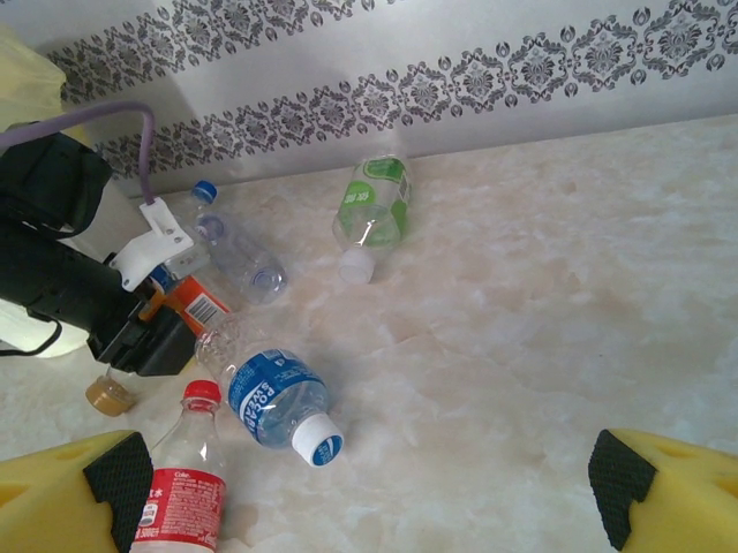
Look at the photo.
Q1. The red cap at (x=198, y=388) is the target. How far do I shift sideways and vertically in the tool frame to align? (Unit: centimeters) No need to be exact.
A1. 14 cm to the left; 17 cm down

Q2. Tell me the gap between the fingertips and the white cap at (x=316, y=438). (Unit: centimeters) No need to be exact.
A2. 22 cm

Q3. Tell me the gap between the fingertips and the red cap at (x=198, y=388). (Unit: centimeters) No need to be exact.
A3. 32 cm

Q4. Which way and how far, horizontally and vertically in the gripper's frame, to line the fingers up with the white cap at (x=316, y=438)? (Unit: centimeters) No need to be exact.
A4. 3 cm to the left; 15 cm down

